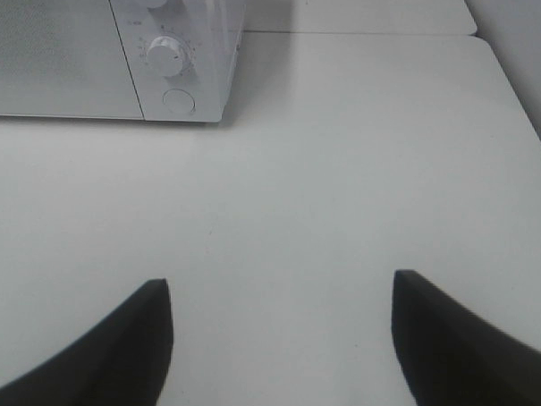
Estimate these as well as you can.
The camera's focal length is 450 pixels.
<question>In this picture, how far from the camera is point <260, 3> (cm)? No need to be exact. Return JSON.</question>
<answer>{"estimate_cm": 76}</answer>
<question>In this picture, how far from the camera is point <337, 312> (cm)? No need to be exact. Return JSON.</question>
<answer>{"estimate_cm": 39}</answer>
<question>In this picture, how far from the camera is point <494, 292> (cm)? No need to be exact. Return JSON.</question>
<answer>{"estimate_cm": 40}</answer>
<question>In this picture, how far from the camera is point <284, 321> (cm)? No need to be exact. Return JSON.</question>
<answer>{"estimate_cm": 38}</answer>
<question>In this picture, how far from the camera is point <490, 104> (cm)? No need to be exact. Return JSON.</question>
<answer>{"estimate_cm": 57}</answer>
<question>In this picture, how far from the camera is point <207, 28> (cm)? No need to be exact. Return JSON.</question>
<answer>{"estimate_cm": 44}</answer>
